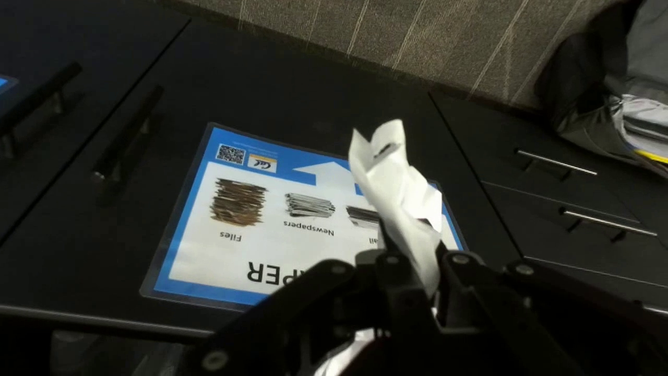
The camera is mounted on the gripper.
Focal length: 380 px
Operator: what is the distance from camera to point 489,56 minus the distance to point 156,28
(Unit: inches) Round it.
Robot: 11
Operator: In this image, which is closer: point 190,148 or point 558,236?
Robot: point 190,148
Operator: what is distance of point 499,179 to the camera
(Unit: inches) Round it.
Robot: 22
